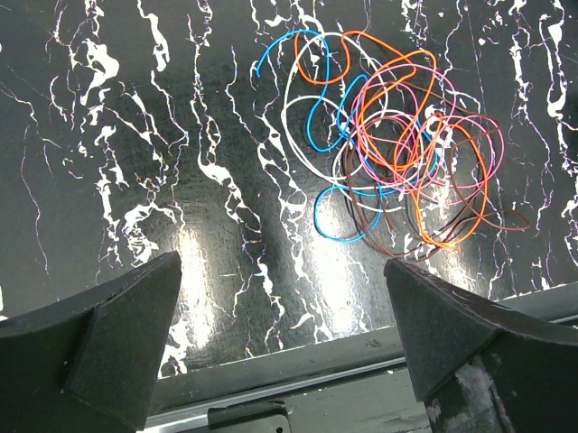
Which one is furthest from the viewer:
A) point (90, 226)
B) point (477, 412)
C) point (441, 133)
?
point (441, 133)

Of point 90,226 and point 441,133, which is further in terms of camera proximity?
point 441,133

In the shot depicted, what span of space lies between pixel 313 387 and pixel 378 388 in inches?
2.47

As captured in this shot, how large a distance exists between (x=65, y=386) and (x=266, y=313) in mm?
262

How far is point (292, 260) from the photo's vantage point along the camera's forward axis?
1.075 ft

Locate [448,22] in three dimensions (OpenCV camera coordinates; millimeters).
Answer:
(155, -194, 341)

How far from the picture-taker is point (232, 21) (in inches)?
12.65

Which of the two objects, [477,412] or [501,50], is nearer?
[477,412]

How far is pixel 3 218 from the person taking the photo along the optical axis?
30.4cm

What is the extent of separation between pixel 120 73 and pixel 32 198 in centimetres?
13.5

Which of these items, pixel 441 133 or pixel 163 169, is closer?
pixel 163 169

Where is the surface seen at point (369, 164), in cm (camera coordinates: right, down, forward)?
(7.5, -5.2, 33.2)

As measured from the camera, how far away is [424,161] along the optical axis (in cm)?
33.9

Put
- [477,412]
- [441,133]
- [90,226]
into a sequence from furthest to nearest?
[441,133]
[90,226]
[477,412]

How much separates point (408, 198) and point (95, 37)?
0.322 metres

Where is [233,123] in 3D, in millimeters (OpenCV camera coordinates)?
(-52, -89, 322)

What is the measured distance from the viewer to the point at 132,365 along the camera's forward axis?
0.331ft

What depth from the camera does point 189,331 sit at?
31.9cm

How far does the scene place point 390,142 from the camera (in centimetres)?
33.5

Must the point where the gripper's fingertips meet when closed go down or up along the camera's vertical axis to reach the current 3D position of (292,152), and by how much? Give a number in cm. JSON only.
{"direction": "up", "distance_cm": 8.1}

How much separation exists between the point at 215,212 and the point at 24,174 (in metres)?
0.169

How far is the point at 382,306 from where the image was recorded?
13.24 inches

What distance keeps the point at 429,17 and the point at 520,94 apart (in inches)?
4.69

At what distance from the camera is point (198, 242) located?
1.048 ft

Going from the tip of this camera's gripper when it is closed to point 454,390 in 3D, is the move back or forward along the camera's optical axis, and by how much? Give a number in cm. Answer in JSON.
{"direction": "back", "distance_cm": 5.7}

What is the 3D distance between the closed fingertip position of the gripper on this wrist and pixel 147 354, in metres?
0.062

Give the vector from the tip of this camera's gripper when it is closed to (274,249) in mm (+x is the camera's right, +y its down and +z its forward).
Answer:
(-13, 8, 177)
